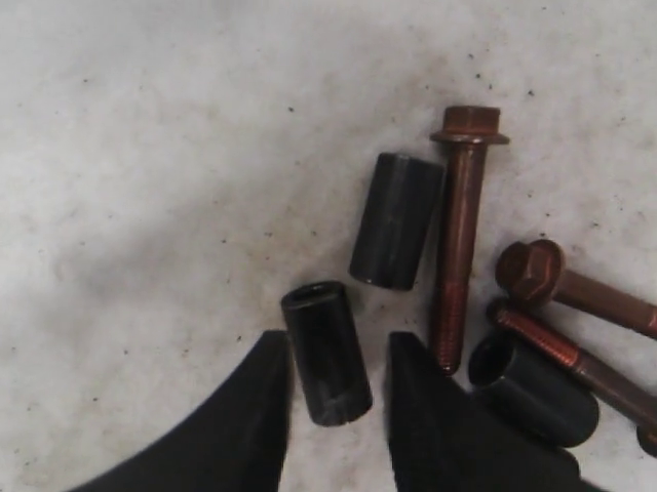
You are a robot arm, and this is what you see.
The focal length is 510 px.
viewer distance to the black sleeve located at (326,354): 12.8 centimetres
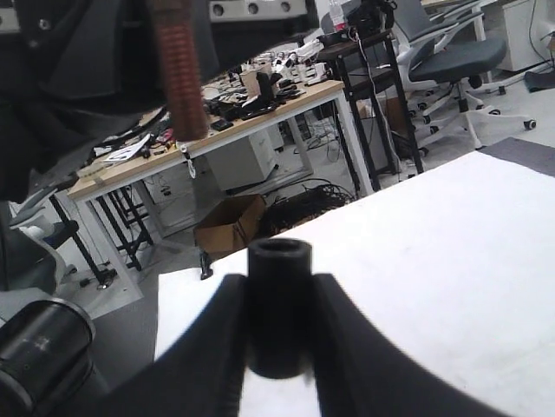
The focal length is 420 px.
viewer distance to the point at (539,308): 40.6 centimetres
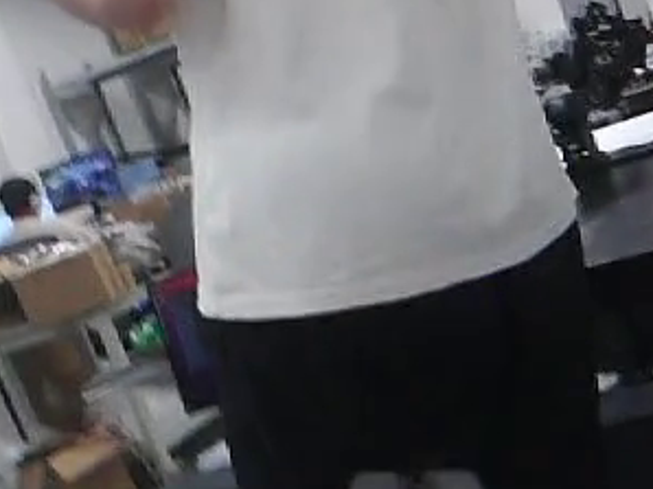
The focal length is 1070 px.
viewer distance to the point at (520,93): 81.0 centimetres
